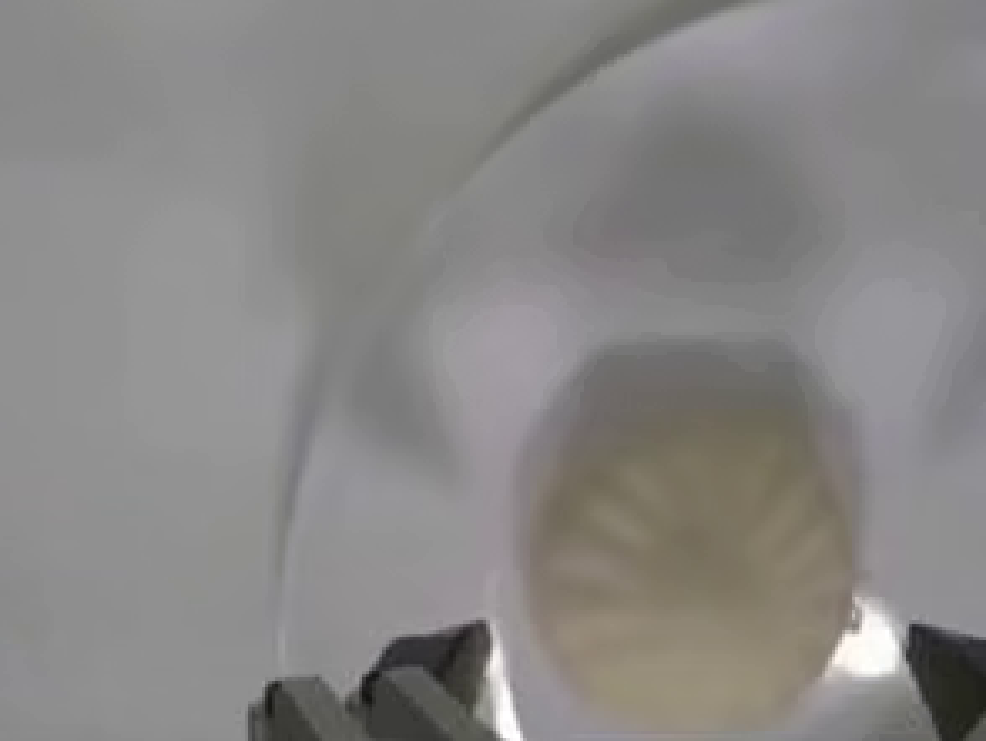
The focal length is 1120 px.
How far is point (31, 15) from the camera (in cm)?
27.4
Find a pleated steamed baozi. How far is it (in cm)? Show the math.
Pixel: (695, 571)
Opposite edges: (528, 568), (853, 568)
Size in pixels = 853 − 528 = 325 px
Actual size ≈ 8.1 cm
Distance = focal length × actual size ÷ size in pixels = 1120 × 8.1 ÷ 325 = 27.9 cm
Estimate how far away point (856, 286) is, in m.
0.279
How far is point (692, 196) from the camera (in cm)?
27.0
